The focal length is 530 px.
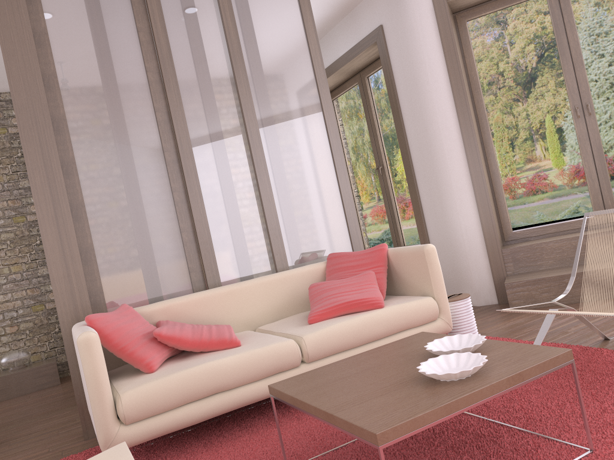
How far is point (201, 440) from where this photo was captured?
2.88 metres

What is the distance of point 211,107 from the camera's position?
4.03m

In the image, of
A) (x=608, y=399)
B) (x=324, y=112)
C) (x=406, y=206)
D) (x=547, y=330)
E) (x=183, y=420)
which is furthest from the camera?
(x=406, y=206)

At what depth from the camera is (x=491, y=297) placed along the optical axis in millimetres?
4828

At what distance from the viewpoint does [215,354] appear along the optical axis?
9.69 feet

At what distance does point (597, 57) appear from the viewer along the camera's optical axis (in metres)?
4.67

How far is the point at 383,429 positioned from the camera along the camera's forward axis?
154cm

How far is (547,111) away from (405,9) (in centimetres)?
162

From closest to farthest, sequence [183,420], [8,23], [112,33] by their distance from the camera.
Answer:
[183,420], [8,23], [112,33]

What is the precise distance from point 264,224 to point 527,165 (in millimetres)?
2591

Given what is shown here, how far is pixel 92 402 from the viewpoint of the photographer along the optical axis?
8.19ft

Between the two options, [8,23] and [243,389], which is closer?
[243,389]

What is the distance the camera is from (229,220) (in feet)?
13.2

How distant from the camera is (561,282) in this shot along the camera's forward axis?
4225 mm

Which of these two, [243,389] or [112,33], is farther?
[112,33]

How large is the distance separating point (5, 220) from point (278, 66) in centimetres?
364

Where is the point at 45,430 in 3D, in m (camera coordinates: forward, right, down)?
(3.81, -1.88, 1.44)

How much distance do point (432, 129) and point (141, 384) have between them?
11.6 ft

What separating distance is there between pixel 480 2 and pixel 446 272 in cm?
257

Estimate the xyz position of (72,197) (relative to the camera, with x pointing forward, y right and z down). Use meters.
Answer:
(3.58, -1.58, -0.22)

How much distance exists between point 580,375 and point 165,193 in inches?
113

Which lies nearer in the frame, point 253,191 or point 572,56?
point 253,191

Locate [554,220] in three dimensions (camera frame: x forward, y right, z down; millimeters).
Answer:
(4908, 2283, -86)
